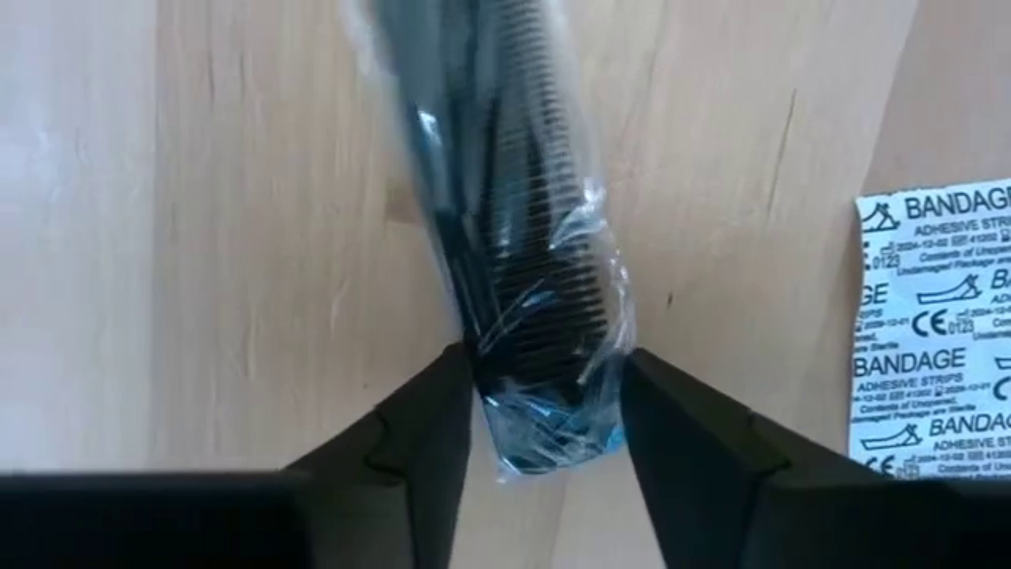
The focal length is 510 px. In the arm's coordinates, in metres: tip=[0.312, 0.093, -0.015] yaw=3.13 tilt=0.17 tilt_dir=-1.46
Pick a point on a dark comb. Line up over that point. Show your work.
Dark comb: pixel (529, 269)
Going straight down, the gripper lands at: (552, 368)
Offset right in the picture: about -0.005 m
Offset up in the picture: about 0.023 m
Picture right, in the arm's axes = (cos(yaw), sin(yaw)) = (cos(3.13), sin(3.13)) = (-1.000, 0.012)
Picture up, in the arm's axes = (-sin(yaw), cos(yaw)) = (-0.012, -1.000)
Move = offset right * picture right + offset up * picture up = -0.005 * (-1.000, 0.012) + 0.023 * (-0.012, -1.000) = (0.005, -0.023) m
New position = tip + move = (0.312, 0.093) + (0.005, -0.023) = (0.317, 0.070) m
Length of the move = sqrt(0.005^2 + (-0.023)^2) = 0.024 m
Lined up to begin with (within 0.02 m)? 0.024 >= 0.02, so no
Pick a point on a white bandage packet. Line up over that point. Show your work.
White bandage packet: pixel (932, 318)
Going straight down, the gripper lands at: (552, 368)
Offset right in the picture: about 0.080 m
Offset up in the picture: about 0.011 m
Picture right, in the arm's axes = (cos(yaw), sin(yaw)) = (cos(3.13), sin(3.13)) = (-1.000, 0.012)
Picture up, in the arm's axes = (-sin(yaw), cos(yaw)) = (-0.012, -1.000)
Move = offset right * picture right + offset up * picture up = 0.080 * (-1.000, 0.012) + 0.011 * (-0.012, -1.000) = (-0.080, -0.010) m
New position = tip + move = (0.312, 0.093) + (-0.080, -0.010) = (0.232, 0.083) m
Length of the move = sqrt((-0.080)^2 + (-0.010)^2) = 0.081 m
Lined up to begin with (within 0.02 m)? 0.081 >= 0.02, so no
